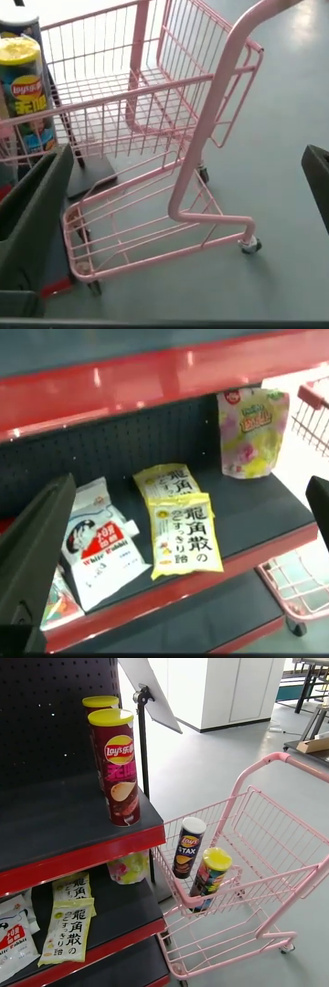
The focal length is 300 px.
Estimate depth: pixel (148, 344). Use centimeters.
24.5 cm or so.
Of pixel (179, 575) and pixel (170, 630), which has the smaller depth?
That's pixel (179, 575).
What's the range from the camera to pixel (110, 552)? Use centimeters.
Roughly 54.8 cm.
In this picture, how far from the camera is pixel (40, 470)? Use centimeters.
It's 62.4 cm away.
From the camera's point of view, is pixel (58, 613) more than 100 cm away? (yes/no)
No.
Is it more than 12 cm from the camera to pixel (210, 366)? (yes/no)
Yes.
